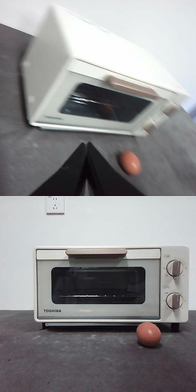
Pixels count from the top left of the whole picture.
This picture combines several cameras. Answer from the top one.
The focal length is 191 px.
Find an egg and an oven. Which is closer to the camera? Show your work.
Egg: at (130, 163), depth ≈ 46.6 cm
Oven: at (92, 84), depth ≈ 35.2 cm
Compare the depths: 35.2 < 46.6
Closer: oven
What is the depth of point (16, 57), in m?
0.573
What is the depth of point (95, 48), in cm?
35.3
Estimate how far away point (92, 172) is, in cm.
8.7
